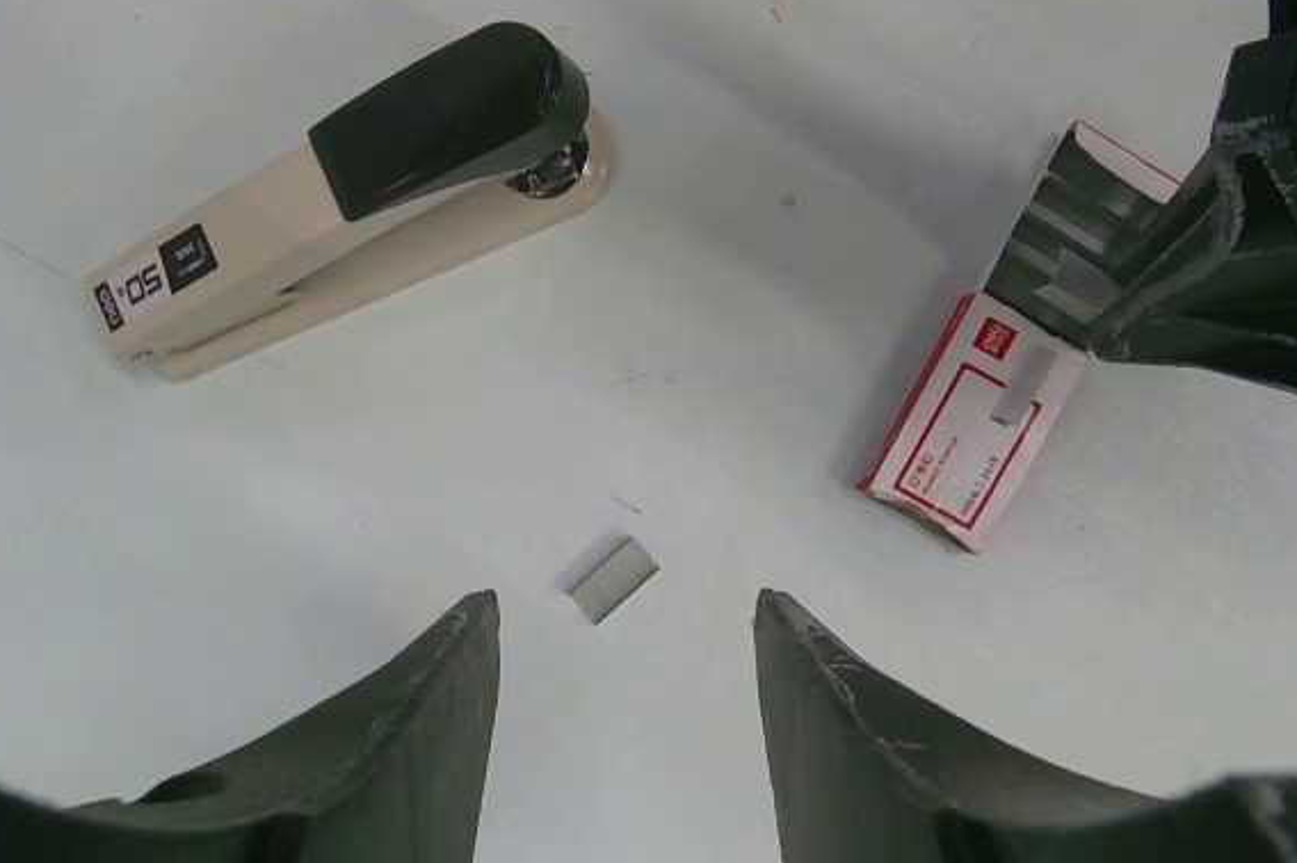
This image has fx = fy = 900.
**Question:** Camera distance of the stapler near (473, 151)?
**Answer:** The stapler near (473, 151) sits about 21.1 cm away.

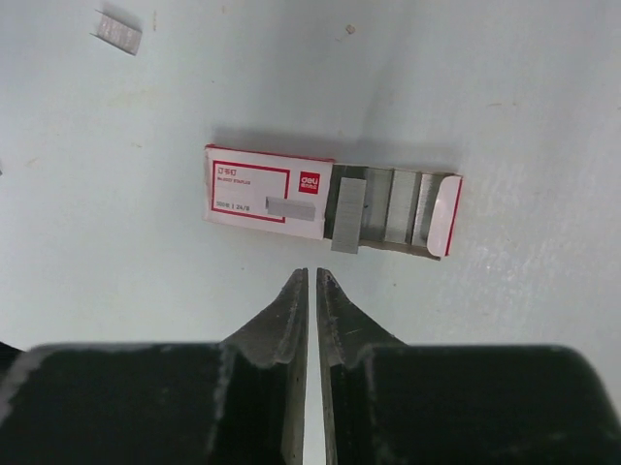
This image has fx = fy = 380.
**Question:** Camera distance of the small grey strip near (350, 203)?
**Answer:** The small grey strip near (350, 203) sits about 17.8 cm away.

